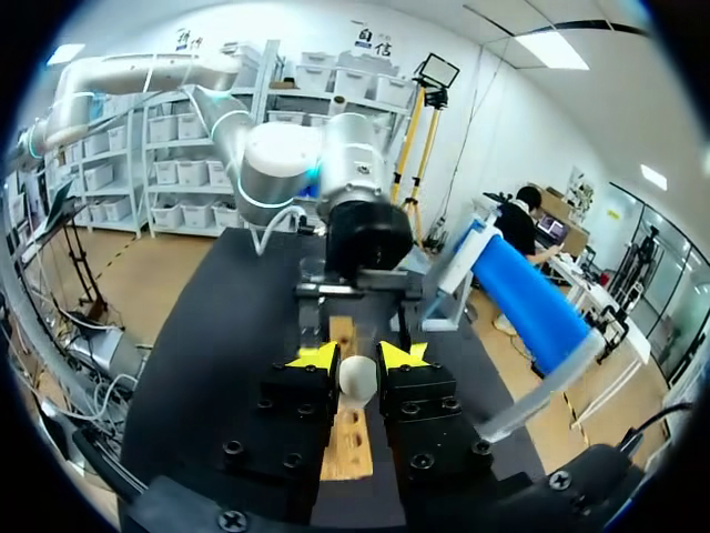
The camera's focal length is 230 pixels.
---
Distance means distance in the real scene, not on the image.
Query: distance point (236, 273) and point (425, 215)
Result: about 8.0 feet
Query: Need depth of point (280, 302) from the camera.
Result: about 1.6 feet
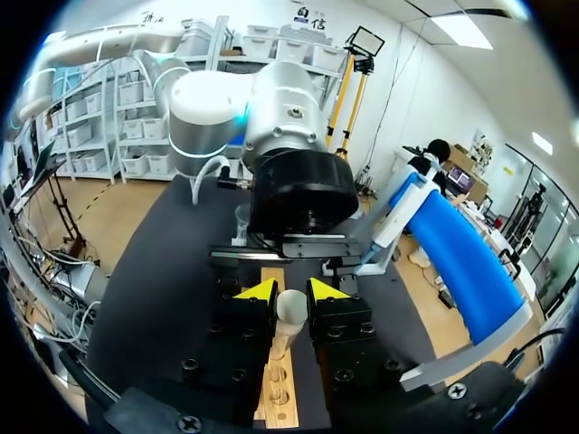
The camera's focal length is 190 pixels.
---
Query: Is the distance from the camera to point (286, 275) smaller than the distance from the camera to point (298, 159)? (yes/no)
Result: no
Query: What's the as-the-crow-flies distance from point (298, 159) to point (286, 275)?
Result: about 1.1 feet
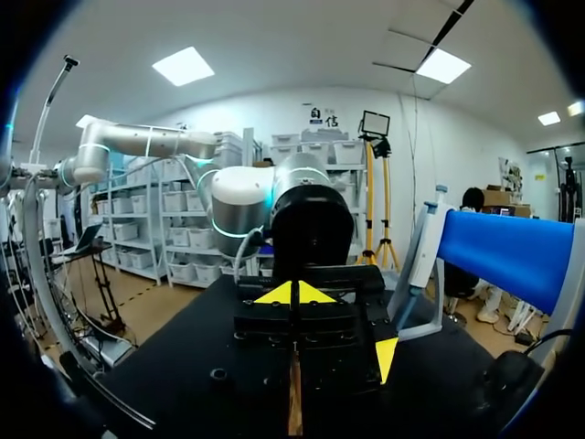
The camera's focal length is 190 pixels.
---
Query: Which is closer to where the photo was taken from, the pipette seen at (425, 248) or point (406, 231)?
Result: the pipette seen at (425, 248)
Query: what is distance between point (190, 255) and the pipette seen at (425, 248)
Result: about 8.5 feet
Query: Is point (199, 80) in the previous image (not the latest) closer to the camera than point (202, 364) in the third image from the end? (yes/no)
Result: yes
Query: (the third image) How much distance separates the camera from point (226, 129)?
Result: about 7.7 feet
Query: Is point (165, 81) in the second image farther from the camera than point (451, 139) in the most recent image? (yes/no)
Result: no
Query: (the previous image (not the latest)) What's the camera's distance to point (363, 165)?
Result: about 8.3 feet
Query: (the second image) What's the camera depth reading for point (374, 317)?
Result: about 1.1 feet
